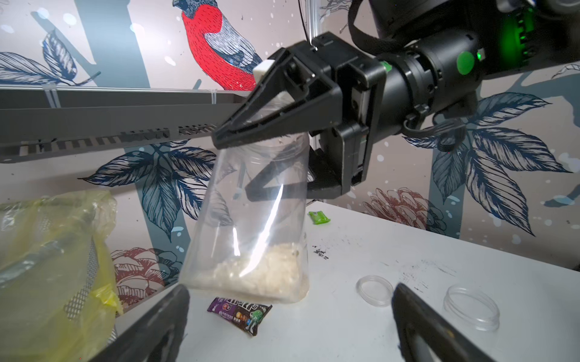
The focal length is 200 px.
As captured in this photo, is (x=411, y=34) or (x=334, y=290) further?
(x=334, y=290)

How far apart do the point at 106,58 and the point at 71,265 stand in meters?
0.440

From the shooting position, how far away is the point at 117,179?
44.4 centimetres

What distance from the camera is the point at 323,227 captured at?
27.23 inches

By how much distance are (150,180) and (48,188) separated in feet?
0.525

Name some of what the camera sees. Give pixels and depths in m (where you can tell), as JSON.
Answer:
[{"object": "clear jar", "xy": [251, 219]}, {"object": "purple sweet packet", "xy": [240, 313], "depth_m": 0.387}]

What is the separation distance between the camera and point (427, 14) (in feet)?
0.465

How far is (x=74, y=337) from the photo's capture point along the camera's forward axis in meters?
0.155

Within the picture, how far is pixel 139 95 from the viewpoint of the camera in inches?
15.89

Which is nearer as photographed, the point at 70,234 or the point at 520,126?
the point at 70,234

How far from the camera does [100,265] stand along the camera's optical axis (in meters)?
0.210

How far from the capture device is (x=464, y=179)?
570 millimetres

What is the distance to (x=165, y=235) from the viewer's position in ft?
1.714

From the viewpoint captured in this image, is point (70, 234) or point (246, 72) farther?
point (246, 72)

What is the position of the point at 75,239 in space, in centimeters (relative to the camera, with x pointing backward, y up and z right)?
(-15.6, -4.6, -16.3)

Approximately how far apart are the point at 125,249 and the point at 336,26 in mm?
891

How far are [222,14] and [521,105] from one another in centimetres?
76.6

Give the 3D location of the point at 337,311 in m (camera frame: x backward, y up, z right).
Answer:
(-0.397, -0.245, 0.096)
